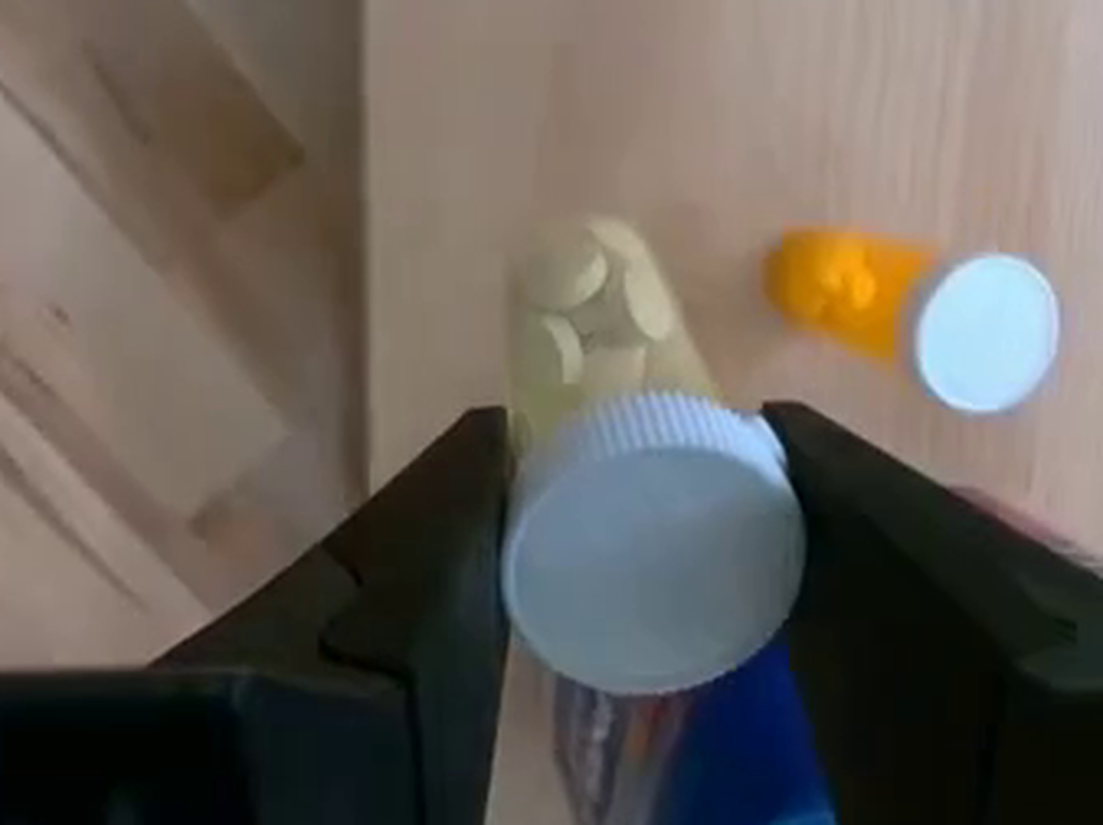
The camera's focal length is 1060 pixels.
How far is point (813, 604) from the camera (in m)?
0.088
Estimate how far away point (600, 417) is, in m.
0.090
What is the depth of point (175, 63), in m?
0.235
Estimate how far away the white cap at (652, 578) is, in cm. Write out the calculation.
True size ≈ 2.5 cm
Edge pixels: (652, 394), (652, 692)
Size in the image = 692 − 394 = 298 px
Distance from the camera = focal length × true size ÷ size in the image = 1060 × 2.5 ÷ 298 = 8.9 cm
